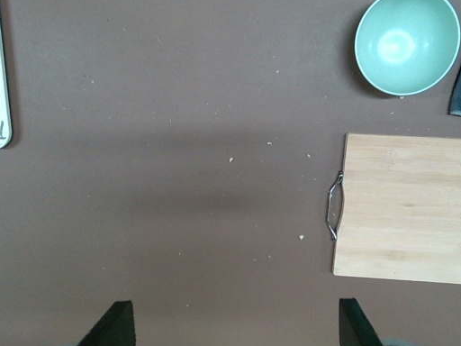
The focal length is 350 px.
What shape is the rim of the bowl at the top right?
Round
What depth would a depth sensor at the camera report for the cutting board at (416,208)?
Close to 53.6 cm.
In this wrist-cam shot, is the cutting board at (416,208) on the left or the right side of the fingers?
Pretty sure it's right.
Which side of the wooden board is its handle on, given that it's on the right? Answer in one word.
Left
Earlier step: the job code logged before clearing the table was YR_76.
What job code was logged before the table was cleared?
YR_76
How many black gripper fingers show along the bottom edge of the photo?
There are two black gripper fingers.
